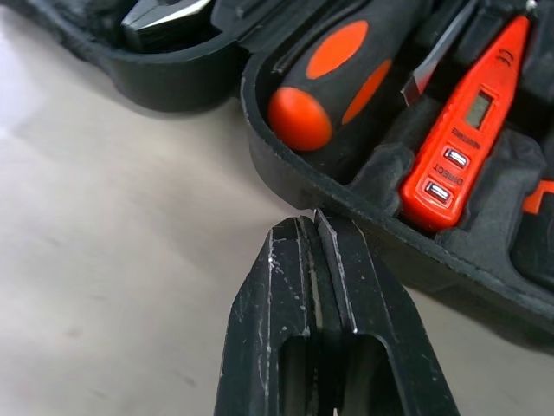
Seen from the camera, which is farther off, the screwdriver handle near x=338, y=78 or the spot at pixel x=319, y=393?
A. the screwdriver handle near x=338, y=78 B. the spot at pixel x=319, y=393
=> A.
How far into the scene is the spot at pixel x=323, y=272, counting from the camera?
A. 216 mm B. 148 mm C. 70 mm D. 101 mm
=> C.
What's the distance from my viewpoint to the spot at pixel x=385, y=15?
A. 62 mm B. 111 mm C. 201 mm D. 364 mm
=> B.
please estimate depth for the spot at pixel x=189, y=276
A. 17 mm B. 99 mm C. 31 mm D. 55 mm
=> B.
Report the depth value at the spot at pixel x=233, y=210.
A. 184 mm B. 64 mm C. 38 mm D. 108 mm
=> D.
